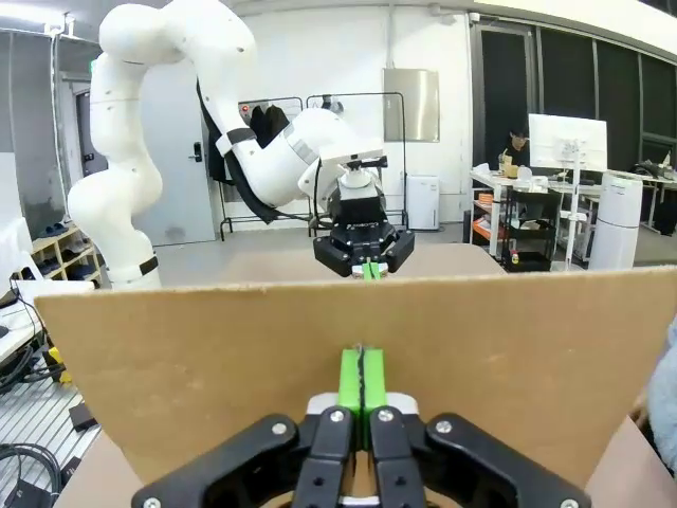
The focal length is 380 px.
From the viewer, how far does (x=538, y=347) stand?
138mm

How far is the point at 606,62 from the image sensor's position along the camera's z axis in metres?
3.51

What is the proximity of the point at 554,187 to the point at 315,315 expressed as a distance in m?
3.04

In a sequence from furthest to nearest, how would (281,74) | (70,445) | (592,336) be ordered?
(281,74) → (70,445) → (592,336)

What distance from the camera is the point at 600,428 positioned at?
0.16 metres

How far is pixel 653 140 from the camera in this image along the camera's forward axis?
3.85 metres

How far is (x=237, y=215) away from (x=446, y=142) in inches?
100.84

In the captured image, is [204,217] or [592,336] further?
[204,217]

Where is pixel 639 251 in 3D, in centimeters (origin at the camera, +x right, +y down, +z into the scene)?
(322.4, -12.7, 313.8)

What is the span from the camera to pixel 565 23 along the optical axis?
3274mm

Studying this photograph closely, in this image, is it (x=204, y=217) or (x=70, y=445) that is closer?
(x=70, y=445)

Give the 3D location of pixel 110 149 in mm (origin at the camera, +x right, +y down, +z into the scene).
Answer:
(-441, -219, 613)

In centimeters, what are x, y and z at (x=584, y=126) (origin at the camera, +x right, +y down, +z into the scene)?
(190.8, -106.3, 236.3)

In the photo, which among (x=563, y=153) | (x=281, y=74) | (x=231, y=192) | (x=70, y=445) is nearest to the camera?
(x=70, y=445)

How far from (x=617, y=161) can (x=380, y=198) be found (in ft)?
17.37

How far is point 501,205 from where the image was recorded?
9.116ft

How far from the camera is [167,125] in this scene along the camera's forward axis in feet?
11.61

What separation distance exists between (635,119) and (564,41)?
1.52 metres

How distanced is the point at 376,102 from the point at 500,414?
13.403ft

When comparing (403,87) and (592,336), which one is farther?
(403,87)

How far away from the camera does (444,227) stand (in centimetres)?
419.8

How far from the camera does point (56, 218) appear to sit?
9.133ft

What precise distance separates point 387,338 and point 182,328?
80 mm
